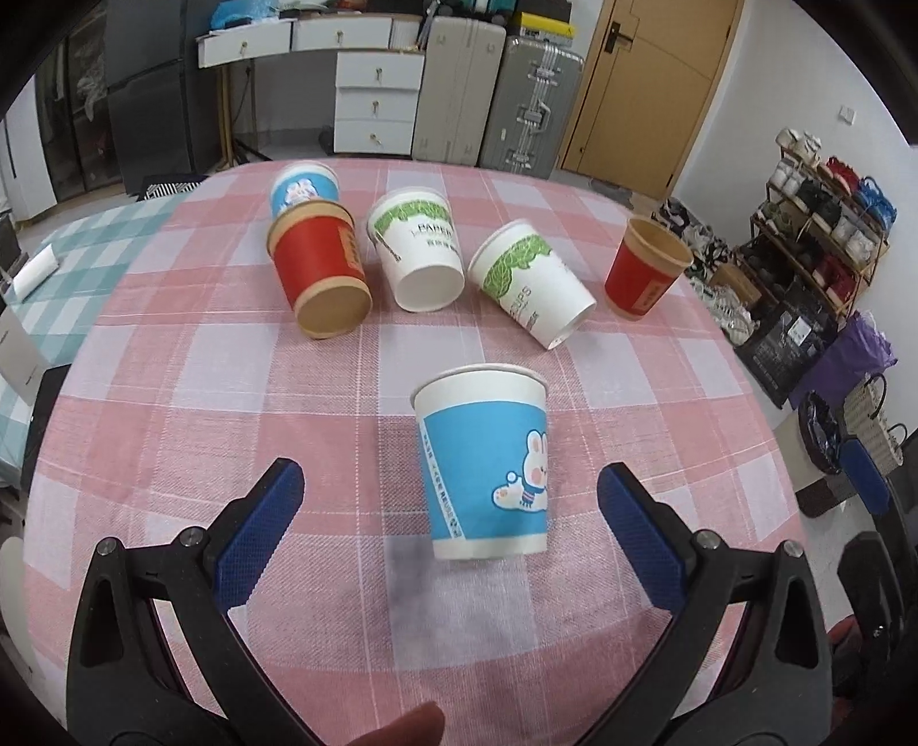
<question>After a horizontal flip of the picture, which one should I tell a viewer is the rightmost, the red cup seen at column 652, row 257 or the blue cup seen at column 482, row 426?
A: the blue cup
B: the red cup</question>
<answer>A: the blue cup</answer>
<question>Is the claim 'the red cup seen at column 652, row 257 is nearer the camera than the blue cup seen at column 482, row 426' false?
A: no
B: yes</question>
<answer>B: yes</answer>
<question>If every pixel's x is replaced by image width minus x, does the blue cup seen at column 482, row 426 then sit to the right or left of the red cup seen at column 652, row 257?
A: right
B: left</question>
<answer>A: right</answer>
<question>With only the camera's flash as light, would the red cup seen at column 652, row 257 receive less flash light than the blue cup seen at column 482, row 426?
A: no
B: yes</question>
<answer>B: yes</answer>
